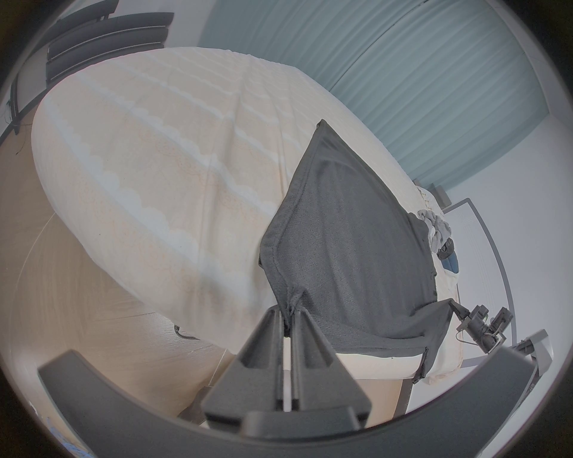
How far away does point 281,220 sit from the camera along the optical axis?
0.149 metres

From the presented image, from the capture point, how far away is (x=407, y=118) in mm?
1011

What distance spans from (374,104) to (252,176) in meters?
1.641

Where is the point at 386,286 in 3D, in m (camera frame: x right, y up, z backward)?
(0.153, -0.087, -0.200)

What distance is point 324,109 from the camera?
0.460 meters

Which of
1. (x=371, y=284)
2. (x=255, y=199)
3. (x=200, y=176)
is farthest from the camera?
(x=371, y=284)

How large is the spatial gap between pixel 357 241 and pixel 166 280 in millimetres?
212

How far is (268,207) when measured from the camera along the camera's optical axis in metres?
0.152

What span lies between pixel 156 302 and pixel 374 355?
0.251 meters

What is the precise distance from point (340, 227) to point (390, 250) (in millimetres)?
140

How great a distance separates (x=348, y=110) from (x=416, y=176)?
1213 mm

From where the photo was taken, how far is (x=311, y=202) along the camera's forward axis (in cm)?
18.0

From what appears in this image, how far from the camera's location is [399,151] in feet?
4.135

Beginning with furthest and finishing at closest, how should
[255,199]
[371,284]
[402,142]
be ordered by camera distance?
[402,142]
[371,284]
[255,199]

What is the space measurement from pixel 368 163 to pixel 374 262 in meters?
0.356

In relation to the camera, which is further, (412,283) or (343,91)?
(343,91)

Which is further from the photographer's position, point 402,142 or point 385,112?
point 402,142

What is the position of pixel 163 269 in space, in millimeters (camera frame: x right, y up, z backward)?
(-83, -28, -87)

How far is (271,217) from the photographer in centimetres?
15.0

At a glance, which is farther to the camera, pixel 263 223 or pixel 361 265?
pixel 361 265

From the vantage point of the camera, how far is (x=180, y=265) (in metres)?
0.093

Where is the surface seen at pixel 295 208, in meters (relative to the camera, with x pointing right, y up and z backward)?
(0.012, 0.022, -0.164)

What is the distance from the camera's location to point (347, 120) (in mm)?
598
